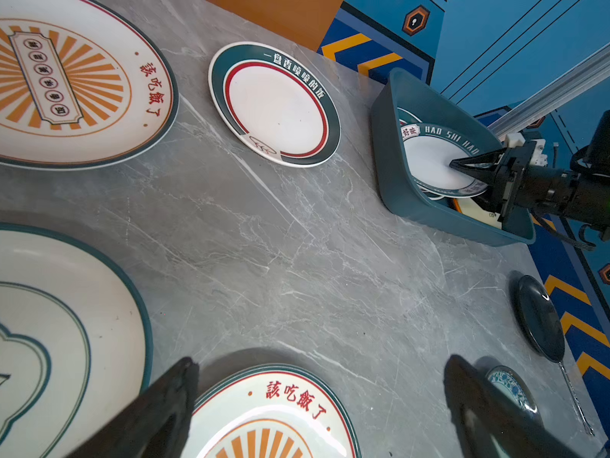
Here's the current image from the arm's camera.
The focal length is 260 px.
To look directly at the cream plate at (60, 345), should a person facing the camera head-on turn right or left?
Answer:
right
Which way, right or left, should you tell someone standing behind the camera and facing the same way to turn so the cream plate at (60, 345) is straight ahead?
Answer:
left
